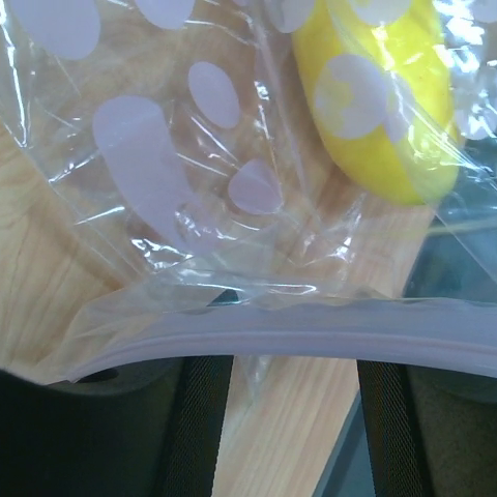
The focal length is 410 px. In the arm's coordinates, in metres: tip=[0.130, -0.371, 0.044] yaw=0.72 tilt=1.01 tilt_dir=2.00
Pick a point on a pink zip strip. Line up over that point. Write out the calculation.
Pink zip strip: pixel (353, 343)
Where the gripper would land: (260, 303)
Offset right in the image ≈ -0.008 m, ignoring height (the point only appears right of the landing spot because of the viewpoint)
Offset up in the image ≈ -0.006 m
Image right, in the arm's axes = (cos(yaw), sin(yaw)) = (cos(0.72), sin(0.72)) = (0.752, 0.659)
Image up, in the arm's axes = (-sin(yaw), cos(yaw)) = (-0.659, 0.752)
Move = offset right * image right + offset up * image up = -0.008 * (0.752, 0.659) + (-0.006) * (-0.659, 0.752) = (-0.002, -0.010) m
New position = tip + move = (0.130, -0.371) + (-0.002, -0.010) = (0.128, -0.381) m
Length of the move = sqrt((-0.002)^2 + (-0.010)^2) = 0.010 m
Lined up to begin with (within 0.02 m)? 0.010 < 0.02, so yes
